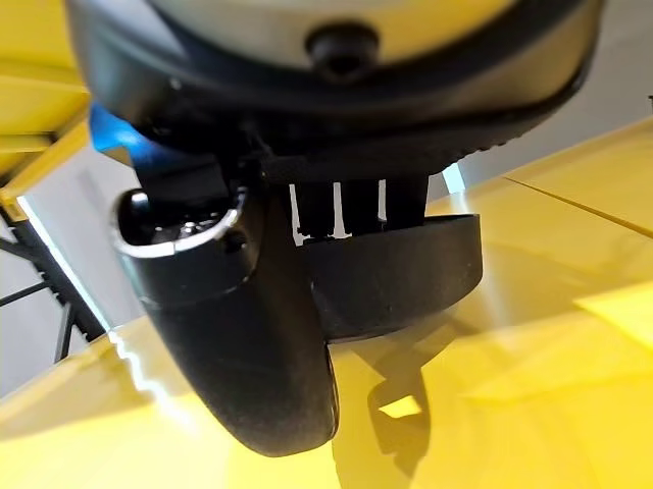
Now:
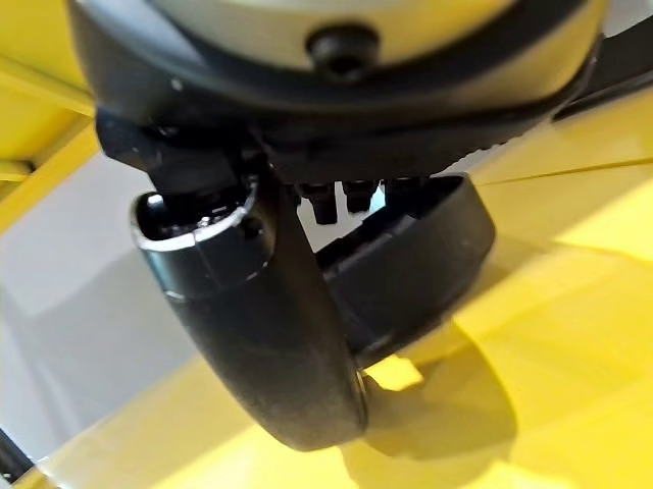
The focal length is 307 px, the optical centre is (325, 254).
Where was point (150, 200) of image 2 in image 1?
on the gripper
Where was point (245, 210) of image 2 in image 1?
moved
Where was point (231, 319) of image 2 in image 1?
on the gripper
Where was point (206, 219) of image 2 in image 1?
moved
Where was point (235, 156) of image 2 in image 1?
on the gripper
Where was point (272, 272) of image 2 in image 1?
on the gripper
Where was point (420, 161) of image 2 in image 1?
on the gripper
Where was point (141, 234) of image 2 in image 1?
on the gripper
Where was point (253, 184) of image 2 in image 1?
on the gripper
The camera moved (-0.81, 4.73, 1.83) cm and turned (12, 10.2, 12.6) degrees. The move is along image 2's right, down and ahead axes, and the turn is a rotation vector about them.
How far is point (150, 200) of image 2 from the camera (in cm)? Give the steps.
Match in image 1: it moves with the camera, so can't triangulate
Estimated depth ≈ 6.1 cm
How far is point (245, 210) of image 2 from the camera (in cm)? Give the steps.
Match in image 1: it moved, so can't triangulate
Estimated depth ≈ 5.7 cm
